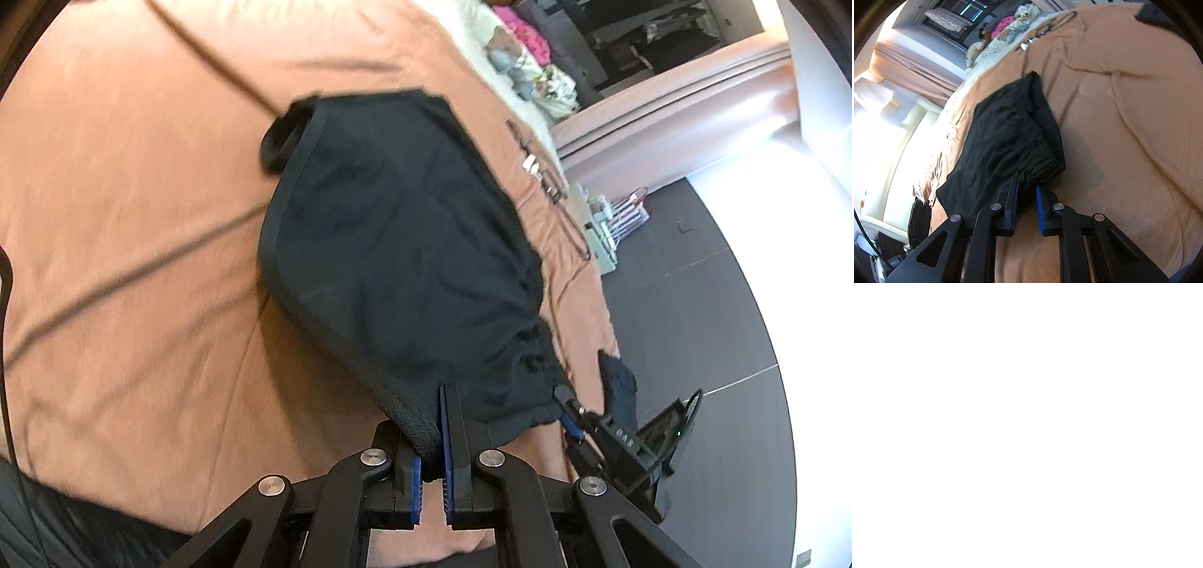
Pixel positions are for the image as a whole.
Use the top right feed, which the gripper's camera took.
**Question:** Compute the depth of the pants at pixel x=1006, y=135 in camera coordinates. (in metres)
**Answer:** About 0.159m.

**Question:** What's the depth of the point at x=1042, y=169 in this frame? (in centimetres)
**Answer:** It's about 11.2cm away.

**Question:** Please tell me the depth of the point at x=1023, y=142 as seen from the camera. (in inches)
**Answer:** 5.7in from the camera.

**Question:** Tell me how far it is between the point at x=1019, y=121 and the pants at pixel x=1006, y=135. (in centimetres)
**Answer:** Looks like 2.2cm.

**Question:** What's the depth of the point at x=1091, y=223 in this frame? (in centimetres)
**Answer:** I'd say 6.2cm.

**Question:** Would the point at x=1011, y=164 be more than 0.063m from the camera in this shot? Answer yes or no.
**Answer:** Yes

